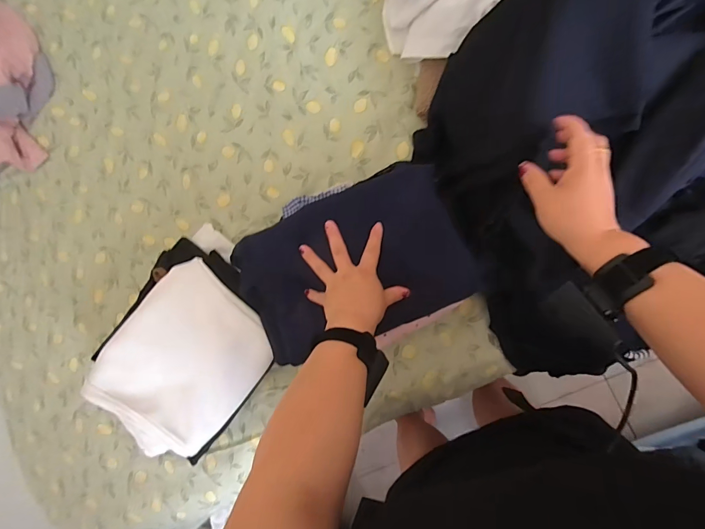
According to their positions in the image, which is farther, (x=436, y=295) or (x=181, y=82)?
(x=181, y=82)

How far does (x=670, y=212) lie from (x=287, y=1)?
2.154ft

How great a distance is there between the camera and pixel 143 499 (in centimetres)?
70.9

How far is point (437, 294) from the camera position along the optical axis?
1.793 feet

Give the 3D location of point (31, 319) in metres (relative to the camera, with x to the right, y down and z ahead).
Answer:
(-0.618, 0.106, 0.738)

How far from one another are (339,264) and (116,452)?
584 mm

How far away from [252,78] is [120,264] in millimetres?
414

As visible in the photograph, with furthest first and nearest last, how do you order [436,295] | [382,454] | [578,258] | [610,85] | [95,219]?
[382,454], [95,219], [436,295], [610,85], [578,258]

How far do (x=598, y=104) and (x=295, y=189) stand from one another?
434 millimetres

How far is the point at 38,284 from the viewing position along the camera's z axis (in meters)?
0.722

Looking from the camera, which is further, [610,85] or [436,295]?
[436,295]

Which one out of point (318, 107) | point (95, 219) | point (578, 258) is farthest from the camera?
point (95, 219)

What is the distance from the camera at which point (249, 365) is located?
0.629 metres

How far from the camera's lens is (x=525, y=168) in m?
0.412

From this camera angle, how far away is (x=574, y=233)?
366 millimetres

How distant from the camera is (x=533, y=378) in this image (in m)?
1.153

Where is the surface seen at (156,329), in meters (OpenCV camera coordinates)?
(-0.285, 0.094, 0.557)

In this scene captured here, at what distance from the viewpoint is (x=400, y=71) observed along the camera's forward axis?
2.016 feet

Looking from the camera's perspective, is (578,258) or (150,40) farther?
(150,40)

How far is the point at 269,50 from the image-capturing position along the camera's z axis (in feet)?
2.120

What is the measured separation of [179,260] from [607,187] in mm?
581

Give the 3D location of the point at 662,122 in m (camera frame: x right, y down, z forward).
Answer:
(0.353, -0.162, 0.437)

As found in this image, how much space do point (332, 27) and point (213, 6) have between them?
218 millimetres
